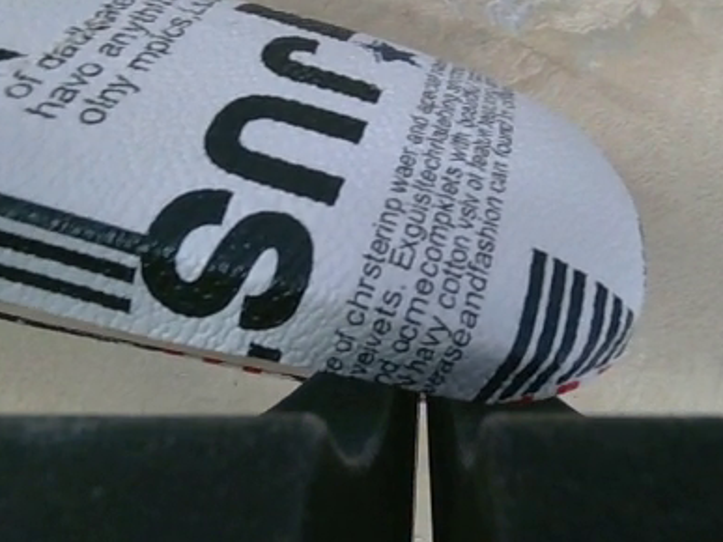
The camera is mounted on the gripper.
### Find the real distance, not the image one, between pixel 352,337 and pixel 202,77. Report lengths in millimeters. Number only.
34

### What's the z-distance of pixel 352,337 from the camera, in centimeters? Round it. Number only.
8

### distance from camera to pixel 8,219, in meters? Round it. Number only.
0.07

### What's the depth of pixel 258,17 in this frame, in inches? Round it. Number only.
4

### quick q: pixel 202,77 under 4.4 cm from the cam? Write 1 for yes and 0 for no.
0

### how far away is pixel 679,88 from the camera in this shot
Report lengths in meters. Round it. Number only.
0.14

